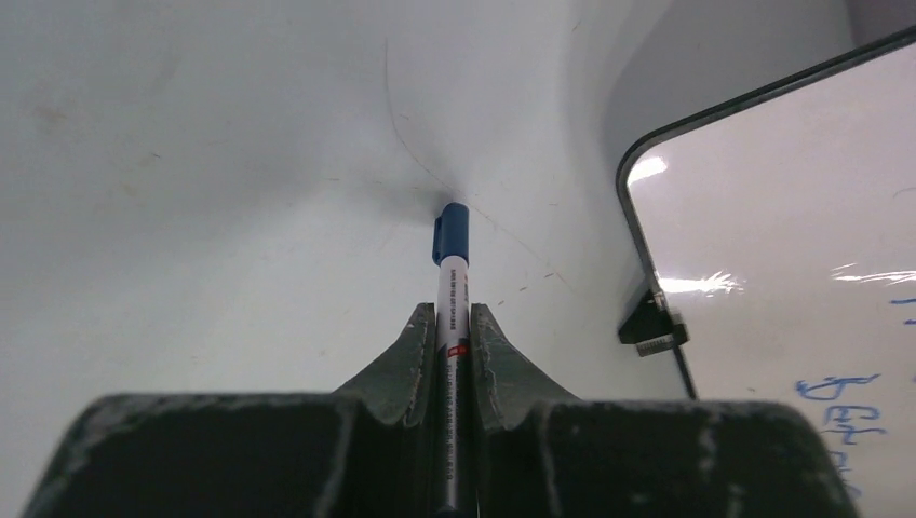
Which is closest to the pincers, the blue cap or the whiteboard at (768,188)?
The blue cap.
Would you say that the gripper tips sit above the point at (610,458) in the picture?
Yes.
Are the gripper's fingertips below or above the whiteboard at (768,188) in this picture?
Below.
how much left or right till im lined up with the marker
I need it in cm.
Right by 0.1 cm.
